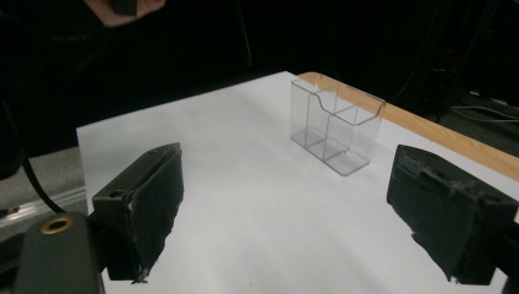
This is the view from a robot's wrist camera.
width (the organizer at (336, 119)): 132 mm
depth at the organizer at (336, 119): 347 mm
